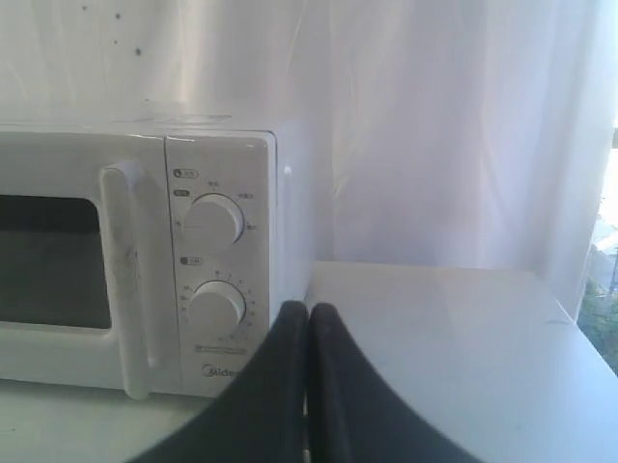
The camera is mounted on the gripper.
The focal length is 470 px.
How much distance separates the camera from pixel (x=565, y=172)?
74.4 cm
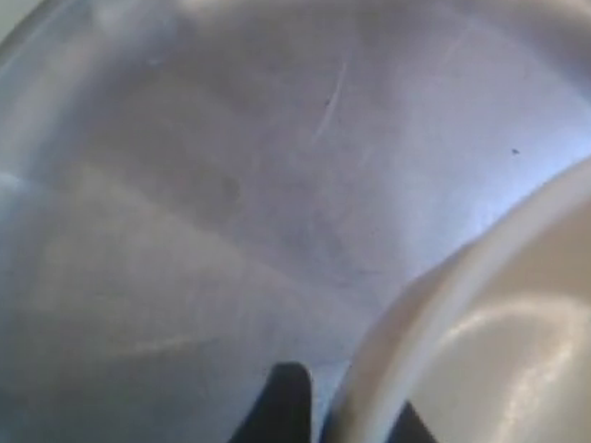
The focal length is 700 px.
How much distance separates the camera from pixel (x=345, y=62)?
20.6 cm
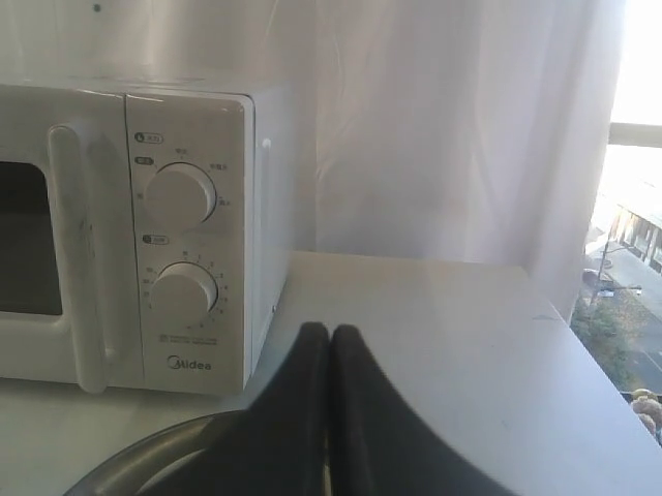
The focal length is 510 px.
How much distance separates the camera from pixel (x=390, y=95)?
75.0 cm
